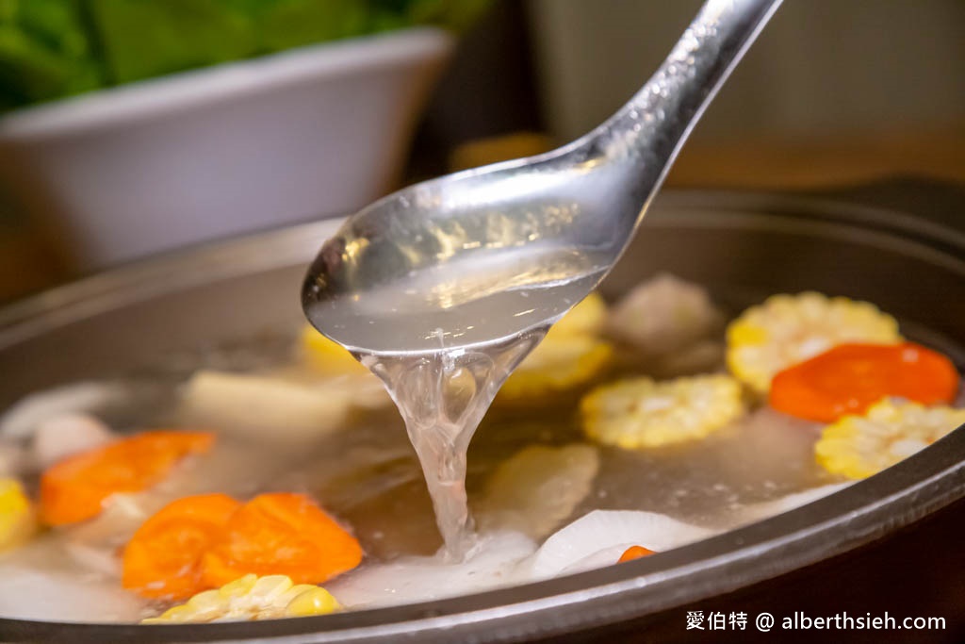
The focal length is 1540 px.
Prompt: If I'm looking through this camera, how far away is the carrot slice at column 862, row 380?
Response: roughly 42.8 centimetres

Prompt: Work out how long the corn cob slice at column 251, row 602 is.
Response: roughly 4.3 centimetres

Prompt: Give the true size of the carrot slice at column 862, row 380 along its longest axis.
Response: roughly 5.1 centimetres

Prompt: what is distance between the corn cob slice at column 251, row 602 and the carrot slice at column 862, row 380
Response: roughly 18.3 centimetres

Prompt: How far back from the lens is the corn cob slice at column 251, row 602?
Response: roughly 35.2 centimetres

